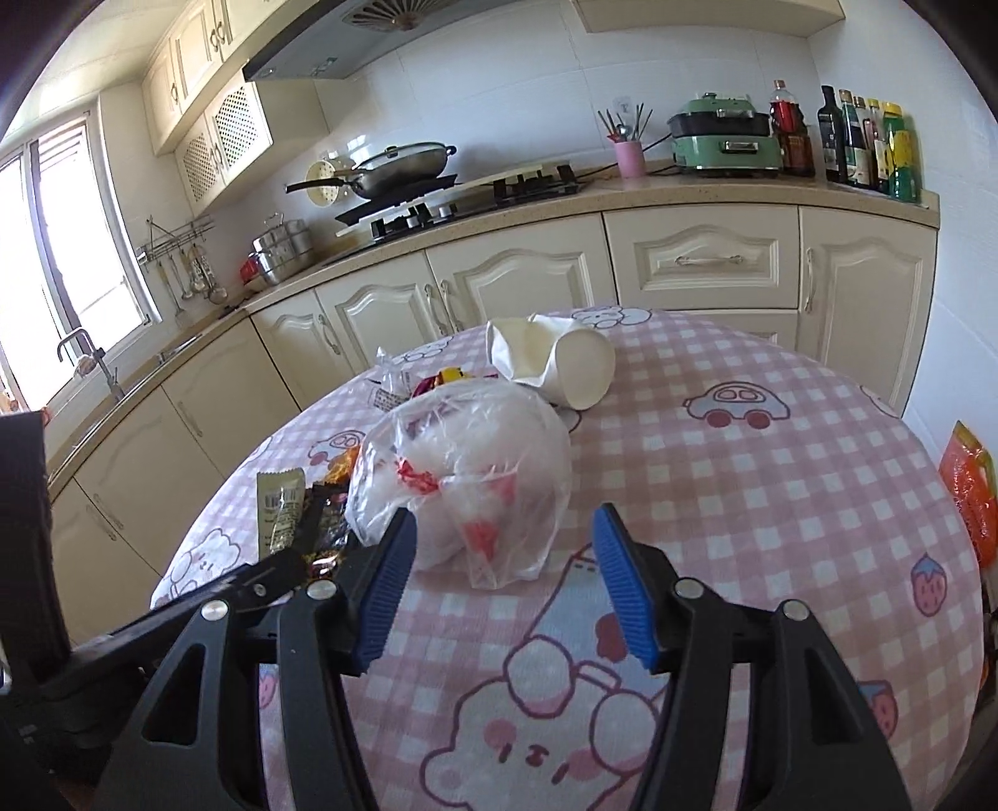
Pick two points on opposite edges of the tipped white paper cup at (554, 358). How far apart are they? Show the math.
Physical size ≈ 9.6 cm
Edges: (486, 325), (610, 385)
Size in pixels = √((610 - 486)² + (385 - 325)²) = 138 px
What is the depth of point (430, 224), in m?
0.883
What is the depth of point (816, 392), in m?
0.193
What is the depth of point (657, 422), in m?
0.222
